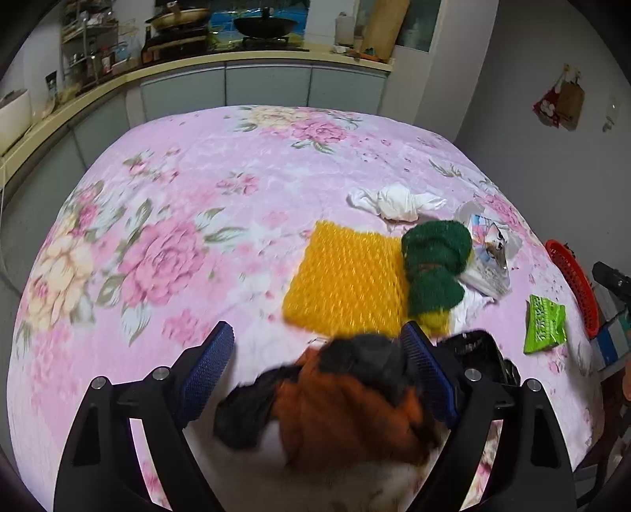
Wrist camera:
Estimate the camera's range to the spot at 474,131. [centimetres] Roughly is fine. Approximately 173 centimetres.
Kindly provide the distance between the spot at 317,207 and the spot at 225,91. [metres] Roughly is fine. Roughly 0.93 metres.
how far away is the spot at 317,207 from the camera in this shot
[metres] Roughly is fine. Estimated at 0.21 metres.
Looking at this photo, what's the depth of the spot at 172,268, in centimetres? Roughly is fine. Around 15 centimetres.
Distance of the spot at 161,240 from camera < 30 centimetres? yep
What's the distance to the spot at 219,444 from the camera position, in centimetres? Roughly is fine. 9 centimetres, roughly.
